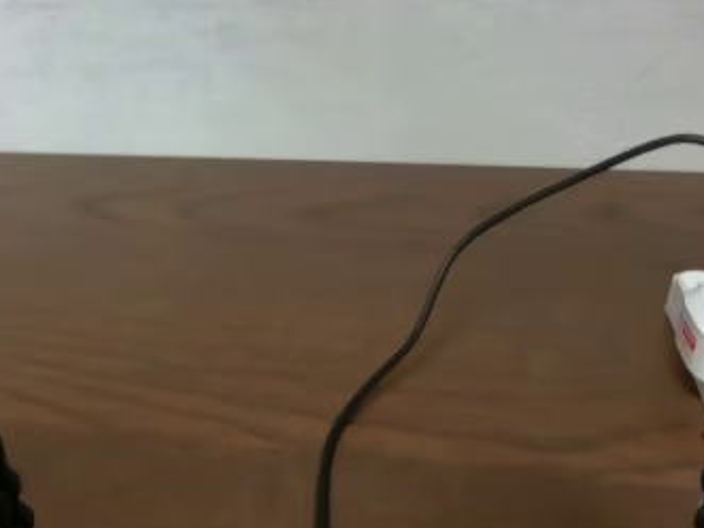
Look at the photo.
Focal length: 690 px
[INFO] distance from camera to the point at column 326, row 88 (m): 0.598
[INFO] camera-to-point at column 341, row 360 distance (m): 0.387
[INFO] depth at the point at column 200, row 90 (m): 0.614
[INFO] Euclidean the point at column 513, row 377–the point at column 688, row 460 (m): 0.091
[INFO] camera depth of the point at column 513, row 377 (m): 0.366
